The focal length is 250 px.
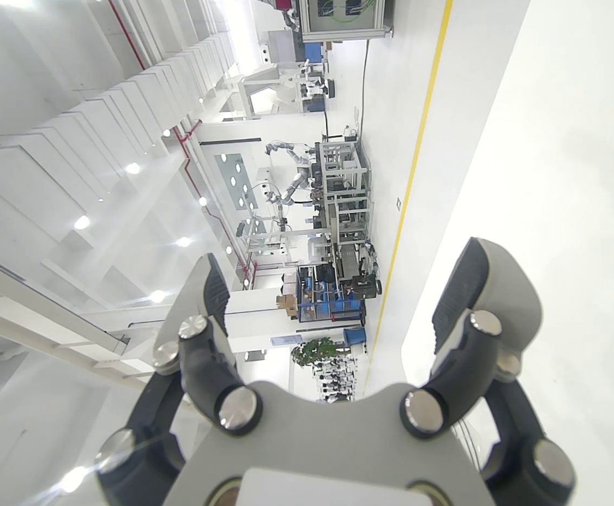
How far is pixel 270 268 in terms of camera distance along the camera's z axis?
24.035ft

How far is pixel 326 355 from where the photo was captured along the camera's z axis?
20.071 ft

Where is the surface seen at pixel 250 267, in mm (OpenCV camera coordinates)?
(-1615, 400, 7460)

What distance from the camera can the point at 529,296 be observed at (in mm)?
72

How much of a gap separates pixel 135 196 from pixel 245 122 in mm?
3040

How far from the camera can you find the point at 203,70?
5268 millimetres

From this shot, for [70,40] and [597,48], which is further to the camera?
[70,40]

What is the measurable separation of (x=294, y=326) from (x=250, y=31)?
7.11 m

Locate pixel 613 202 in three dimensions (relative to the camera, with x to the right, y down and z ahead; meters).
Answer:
(0.236, -0.039, 0.158)

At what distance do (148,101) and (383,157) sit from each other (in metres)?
4.10

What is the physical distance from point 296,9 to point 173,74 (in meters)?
3.42

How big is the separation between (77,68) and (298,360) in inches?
268.91

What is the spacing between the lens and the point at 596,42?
15.2 cm

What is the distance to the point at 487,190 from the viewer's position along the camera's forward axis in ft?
0.97

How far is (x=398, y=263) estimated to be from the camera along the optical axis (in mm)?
2999

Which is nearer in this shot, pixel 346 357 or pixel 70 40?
pixel 70 40

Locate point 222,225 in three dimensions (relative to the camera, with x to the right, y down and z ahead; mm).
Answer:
(-2417, -855, 7436)

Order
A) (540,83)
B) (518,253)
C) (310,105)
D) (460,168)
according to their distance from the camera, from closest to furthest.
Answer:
(540,83), (518,253), (460,168), (310,105)

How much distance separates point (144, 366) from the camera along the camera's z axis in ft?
19.50

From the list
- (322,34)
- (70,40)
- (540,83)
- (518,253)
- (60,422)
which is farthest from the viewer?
(60,422)

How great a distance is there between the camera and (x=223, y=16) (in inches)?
216.59

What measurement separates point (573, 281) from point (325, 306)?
591.3 centimetres

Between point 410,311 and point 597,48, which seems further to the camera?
point 410,311
